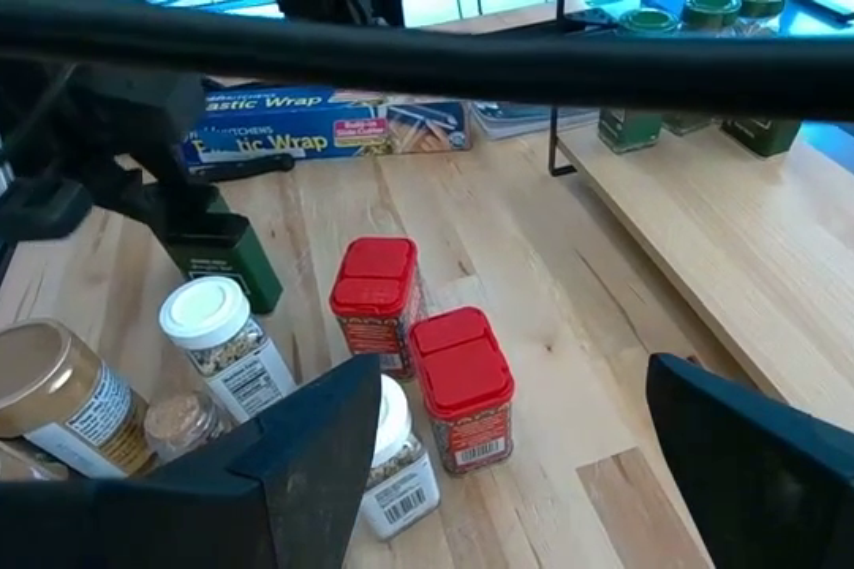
If a gripper meant to grasp the rightmost of the tan lid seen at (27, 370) or the white-lidded jar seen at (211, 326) in the image slipped onto the other one, which did it end up grasping? The tan lid
If a laser pointer held at the white-lidded jar put its dot on the tan lid, in which direction across the image was it shining, left or right? Left
